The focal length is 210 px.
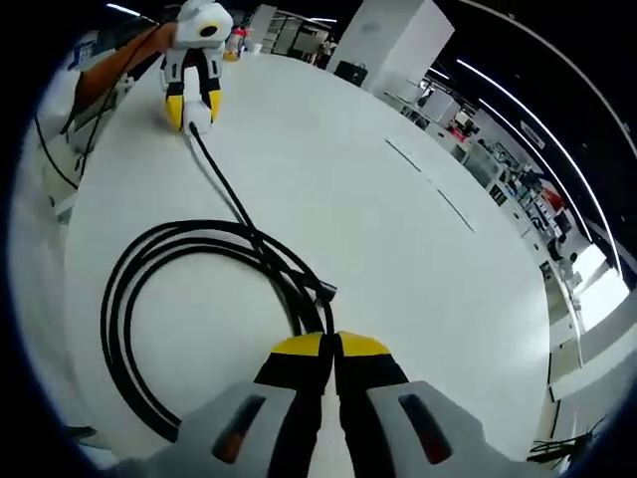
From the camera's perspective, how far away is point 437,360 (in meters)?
0.15

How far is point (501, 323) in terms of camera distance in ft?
0.75

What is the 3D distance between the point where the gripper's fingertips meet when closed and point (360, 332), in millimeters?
25

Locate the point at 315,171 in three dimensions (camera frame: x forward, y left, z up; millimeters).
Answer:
(247, 19, 87)

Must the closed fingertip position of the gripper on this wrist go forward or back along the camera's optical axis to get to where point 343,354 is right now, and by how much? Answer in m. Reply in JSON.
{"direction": "back", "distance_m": 0.043}

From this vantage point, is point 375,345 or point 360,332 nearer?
point 375,345

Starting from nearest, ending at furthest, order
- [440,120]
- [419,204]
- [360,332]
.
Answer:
[360,332], [419,204], [440,120]

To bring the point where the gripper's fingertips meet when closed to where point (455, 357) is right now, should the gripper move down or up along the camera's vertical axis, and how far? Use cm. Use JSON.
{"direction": "down", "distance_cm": 6.0}

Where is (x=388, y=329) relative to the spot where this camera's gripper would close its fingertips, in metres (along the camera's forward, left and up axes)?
(0.029, -0.036, -0.015)

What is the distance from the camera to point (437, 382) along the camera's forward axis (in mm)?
138

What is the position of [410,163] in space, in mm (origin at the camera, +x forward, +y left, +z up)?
(422, -179, 176)

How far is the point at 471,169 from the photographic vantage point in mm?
1628

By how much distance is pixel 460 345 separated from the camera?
174 mm

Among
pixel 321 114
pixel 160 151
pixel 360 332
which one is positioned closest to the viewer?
pixel 360 332

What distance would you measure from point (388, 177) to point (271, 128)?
0.20 metres

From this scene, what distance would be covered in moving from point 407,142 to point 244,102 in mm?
455

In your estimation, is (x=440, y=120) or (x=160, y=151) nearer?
(x=160, y=151)

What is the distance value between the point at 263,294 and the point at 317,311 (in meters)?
0.04

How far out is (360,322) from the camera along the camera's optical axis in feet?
0.50

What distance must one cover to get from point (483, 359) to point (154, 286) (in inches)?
12.91

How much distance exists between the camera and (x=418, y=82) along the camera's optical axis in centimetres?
247.6

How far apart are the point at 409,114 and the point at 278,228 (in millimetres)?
3618

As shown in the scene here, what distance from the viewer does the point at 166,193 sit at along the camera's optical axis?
5.67 inches

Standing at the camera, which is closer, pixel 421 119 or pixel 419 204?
pixel 419 204

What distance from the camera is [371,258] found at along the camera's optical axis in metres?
0.20

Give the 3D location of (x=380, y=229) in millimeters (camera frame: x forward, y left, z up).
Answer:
(229, -56, 15)

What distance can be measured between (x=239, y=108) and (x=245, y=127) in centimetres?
9.3
